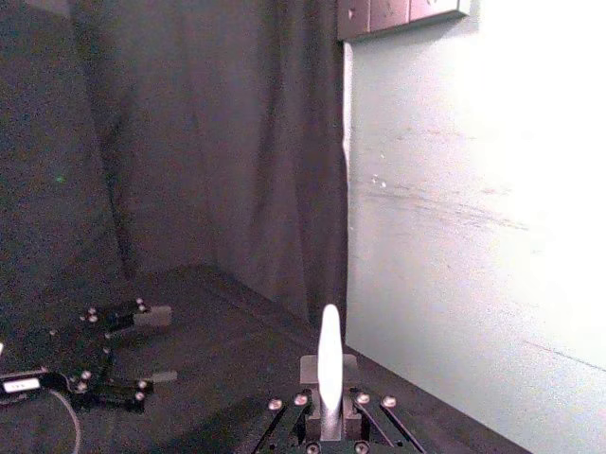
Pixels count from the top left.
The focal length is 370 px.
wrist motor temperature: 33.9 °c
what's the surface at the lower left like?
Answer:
dark and cloth-like
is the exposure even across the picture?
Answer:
no, the right side is very bright and washed out while the left side is dark and grainy.
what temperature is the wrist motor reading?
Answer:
the wrist motor is reading 33.9 °c.
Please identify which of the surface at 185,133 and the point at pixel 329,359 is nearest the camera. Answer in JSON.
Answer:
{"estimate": "point at pixel 329,359"}
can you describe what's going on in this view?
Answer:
a gripper at the bottom of the frame is pointing a slim white object upward, in front of dark curtains and a scuffed pale wall. another black gripper-like device with screws and a cable sits off to the left on a dark surface.
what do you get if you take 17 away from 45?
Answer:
45 minus 17 is 28.
